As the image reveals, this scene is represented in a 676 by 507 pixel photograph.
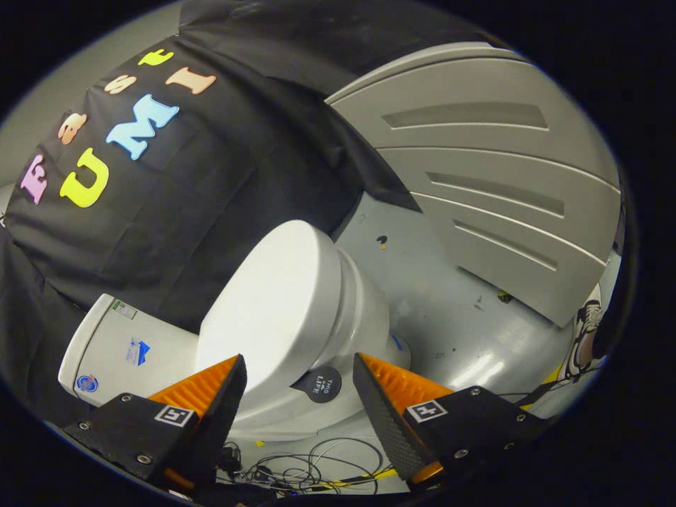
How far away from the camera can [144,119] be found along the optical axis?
61.4 cm

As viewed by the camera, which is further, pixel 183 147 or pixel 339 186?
pixel 339 186

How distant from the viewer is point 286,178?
3.543ft

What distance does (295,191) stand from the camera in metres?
1.123

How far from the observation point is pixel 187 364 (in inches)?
14.44

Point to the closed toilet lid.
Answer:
(274, 303)

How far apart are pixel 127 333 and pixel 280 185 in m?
0.998

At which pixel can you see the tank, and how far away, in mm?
(125,348), 283 mm

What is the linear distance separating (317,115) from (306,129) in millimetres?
106

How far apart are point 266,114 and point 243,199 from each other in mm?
549

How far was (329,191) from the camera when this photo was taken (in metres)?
1.211

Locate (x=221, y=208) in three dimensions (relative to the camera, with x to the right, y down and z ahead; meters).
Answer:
(-0.563, -0.258, 0.990)

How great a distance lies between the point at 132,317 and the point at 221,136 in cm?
99.9

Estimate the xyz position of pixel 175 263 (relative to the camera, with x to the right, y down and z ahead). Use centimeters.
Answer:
(-83.8, 5.9, 96.3)

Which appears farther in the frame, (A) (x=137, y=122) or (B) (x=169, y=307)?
(B) (x=169, y=307)

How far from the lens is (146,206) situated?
807 millimetres

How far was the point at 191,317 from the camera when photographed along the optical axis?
1.066 meters

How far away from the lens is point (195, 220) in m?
0.950
